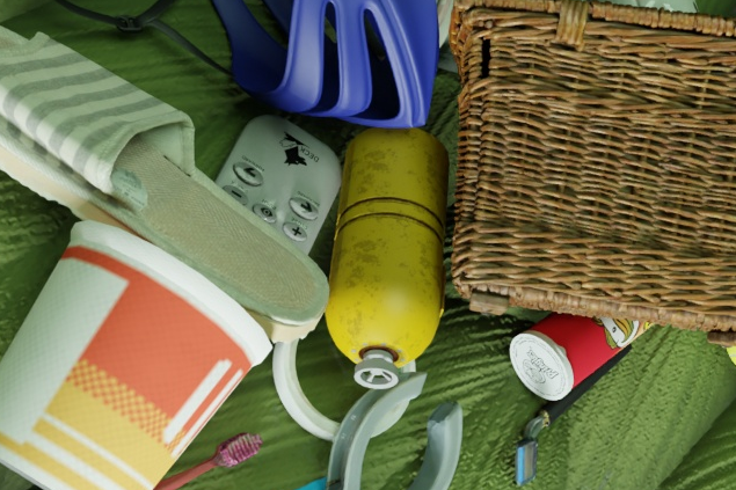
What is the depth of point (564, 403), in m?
0.735
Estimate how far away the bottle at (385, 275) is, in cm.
65.9
